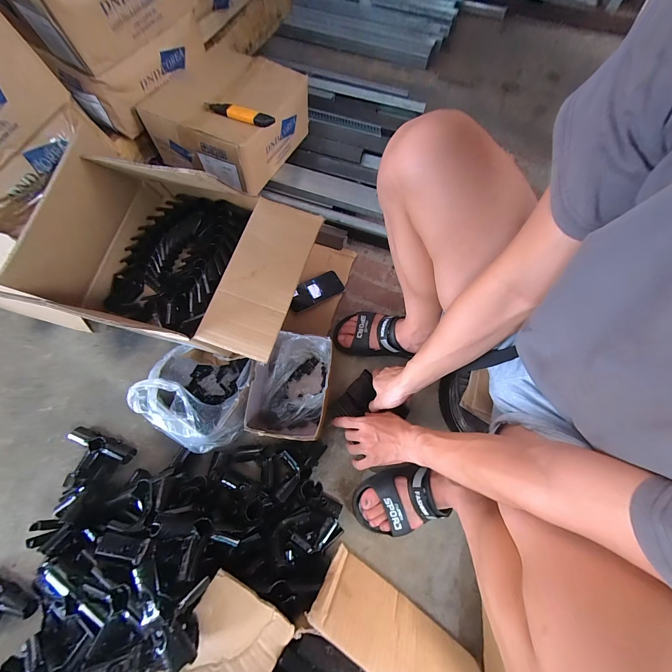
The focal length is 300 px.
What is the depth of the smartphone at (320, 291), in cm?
75.5
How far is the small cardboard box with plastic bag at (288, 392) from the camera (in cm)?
63.0
